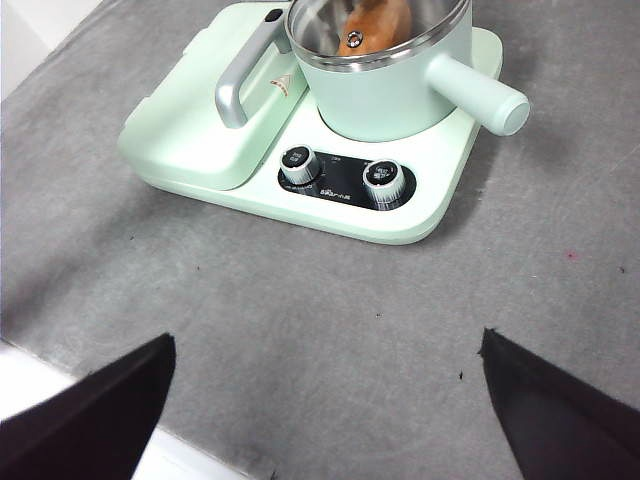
**Question:** camera to the steamer at (385,84) distance pls
A rough figure will do.
**Answer:** 36 cm.

**Question:** Q: distance between the potato at (375,18) and the steamer at (385,84)? A rough figure will do.
**Answer:** 7 cm.

**Question:** Work out whether the potato at (375,18) or point (87,317) is the more distant one.
**Answer:** Point (87,317).

